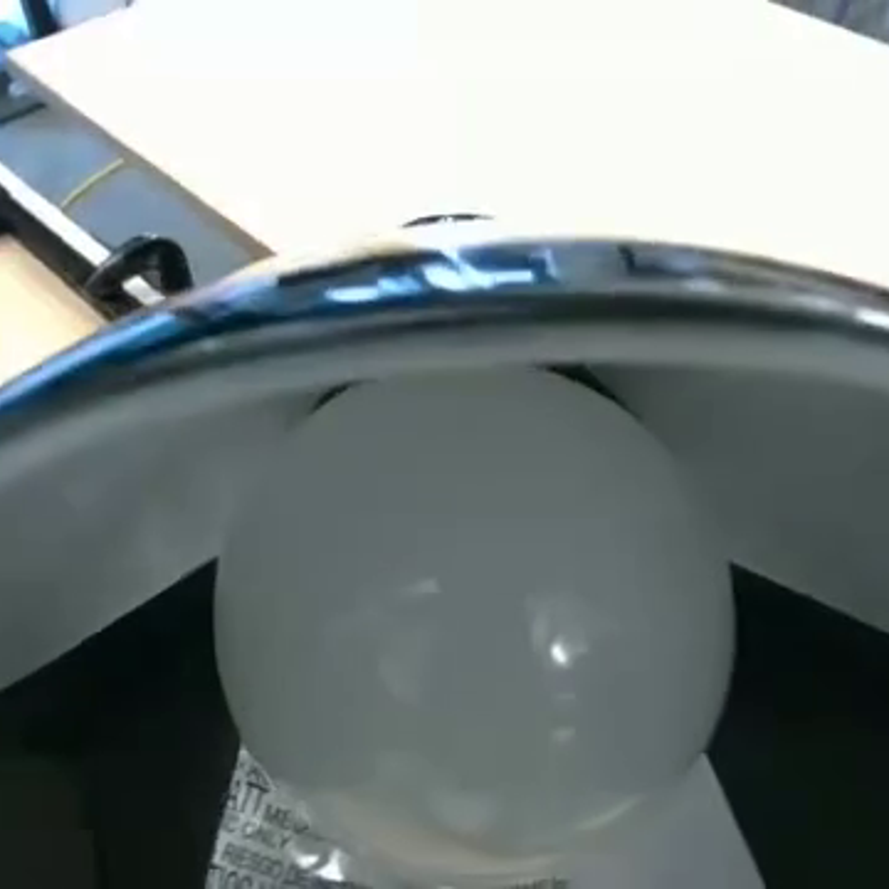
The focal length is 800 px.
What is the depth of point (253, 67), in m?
0.88
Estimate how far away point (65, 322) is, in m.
0.59
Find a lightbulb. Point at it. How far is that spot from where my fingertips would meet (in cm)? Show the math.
Where the fingertips would meet: pixel (468, 585), depth ≈ 10.9 cm
Lightbulb: pixel (472, 628), depth ≈ 7.8 cm
Ahead = object depth − fingertip depth = 7.8 − 10.9 = -3.1 cm
Right of the fingertips ≈ -0.2 cm
Down from the fingertips ≈ -0.1 cm
Total distance = √(ahead² + right² + down²) = √((-3.1)² + (-0.2)² + (-0.1)²) = 3.1 cm
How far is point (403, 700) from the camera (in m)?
0.08
